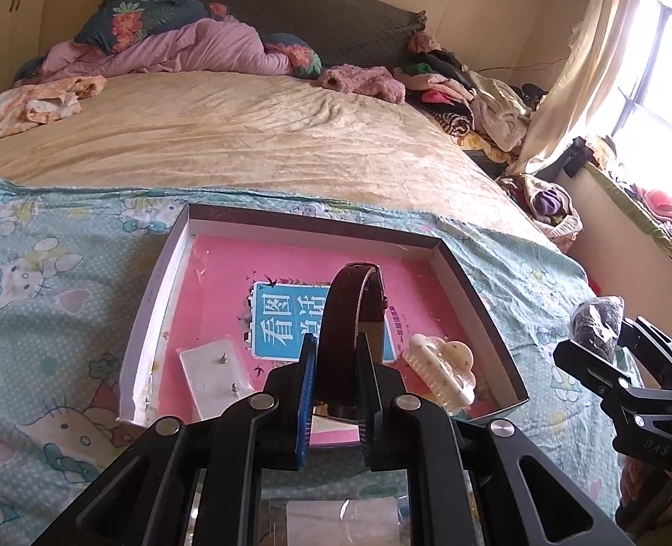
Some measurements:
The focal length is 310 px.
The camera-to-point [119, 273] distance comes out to 229mm.
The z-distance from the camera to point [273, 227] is 316mm.
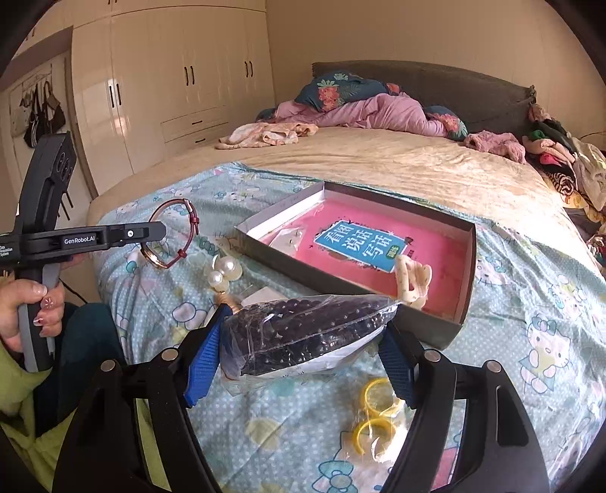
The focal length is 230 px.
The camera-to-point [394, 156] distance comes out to 726mm.
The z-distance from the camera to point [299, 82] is 2253mm.
